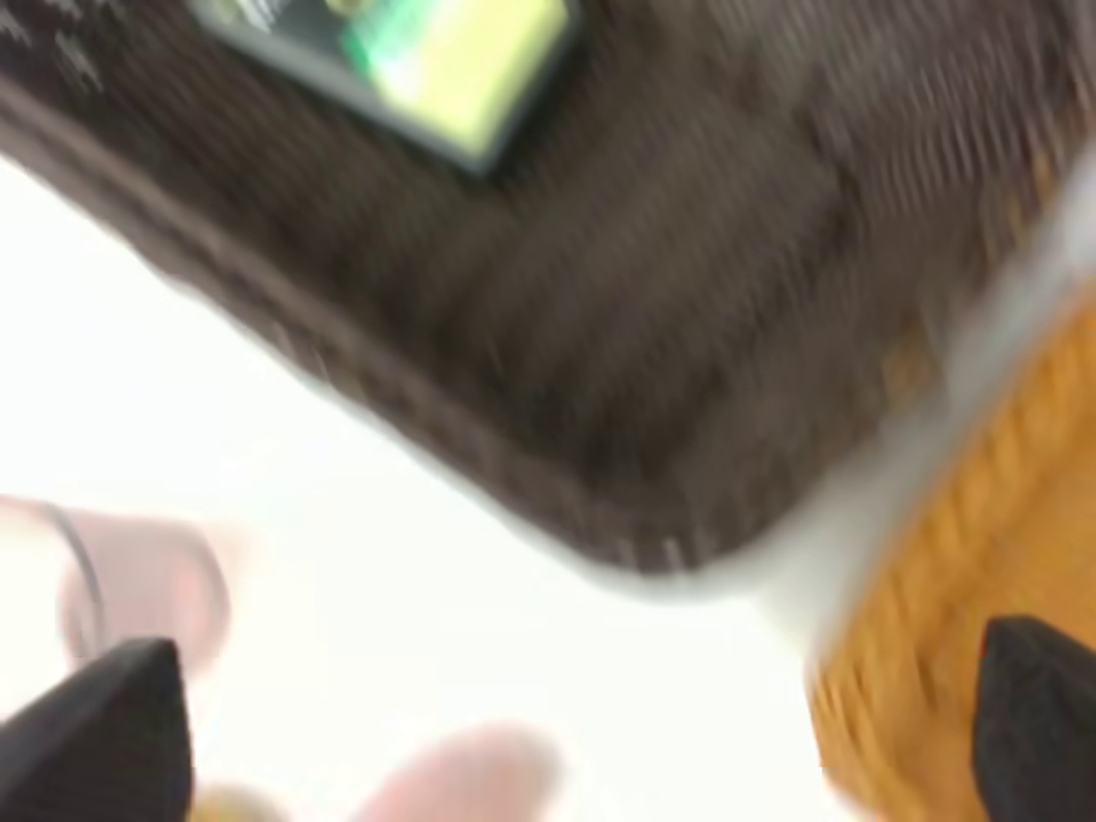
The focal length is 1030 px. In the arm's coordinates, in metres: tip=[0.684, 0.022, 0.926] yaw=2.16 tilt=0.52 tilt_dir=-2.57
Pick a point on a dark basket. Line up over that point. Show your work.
Dark basket: pixel (644, 329)
Spot straight below the gripper: (554, 605)
Gap right in the image ≈ 0.030 m
Gap up in the image ≈ 0.086 m
Image right, in the arm's axes = (cos(yaw), sin(yaw)) = (cos(2.16), sin(2.16)) = (-0.556, 0.831)
Image up, in the arm's axes = (-sin(yaw), cos(yaw)) = (-0.831, -0.556)
Move = gap right · image right + gap up · image up = 0.030 · (-0.556, 0.831) + 0.086 · (-0.831, -0.556) = (-0.088, -0.023) m
Target = tip + move = (0.684, 0.022) + (-0.088, -0.023) = (0.596, -0.001) m
Length of the move = √((-0.088)² + (-0.023)²) = 0.091 m
Lined up to begin with (within 0.02 m)? 0.091 ≥ 0.02, so no
